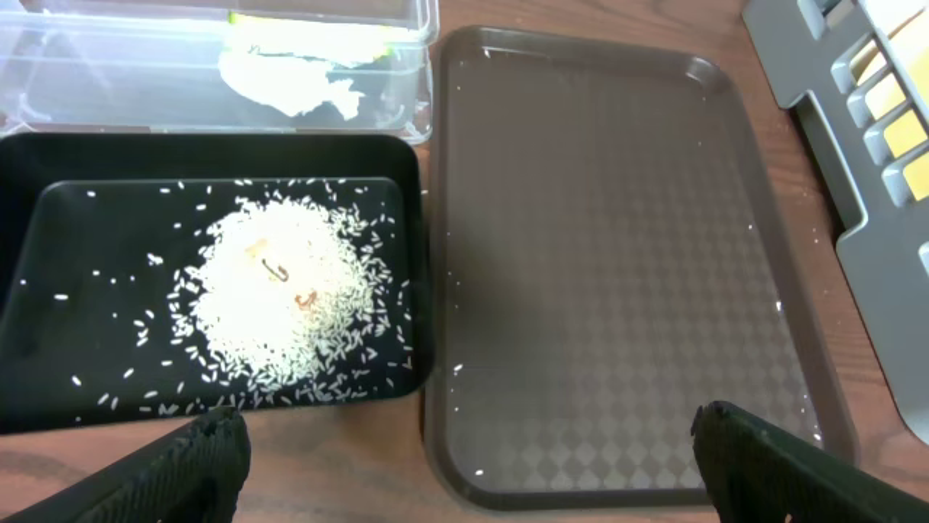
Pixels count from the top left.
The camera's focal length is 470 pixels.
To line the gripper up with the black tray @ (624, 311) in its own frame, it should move 117 millimeters to the right and 116 millimeters down.
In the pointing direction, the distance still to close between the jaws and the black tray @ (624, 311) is 231 millimeters.
